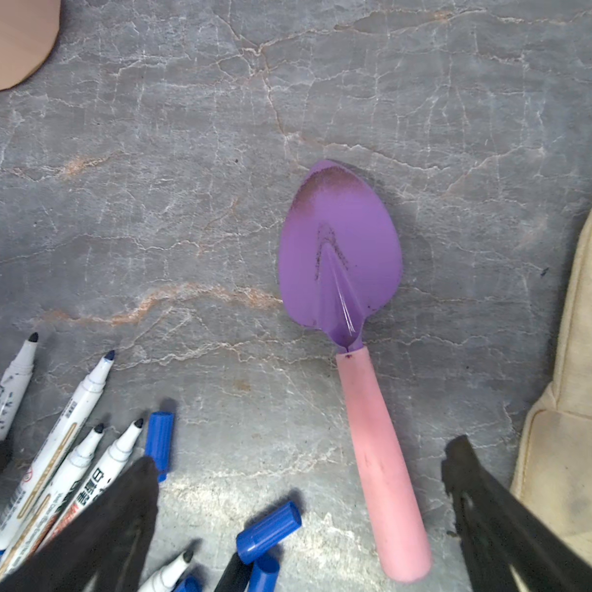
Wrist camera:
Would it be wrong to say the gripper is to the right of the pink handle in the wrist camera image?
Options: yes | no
yes
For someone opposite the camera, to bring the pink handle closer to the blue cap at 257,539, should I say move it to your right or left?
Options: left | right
right
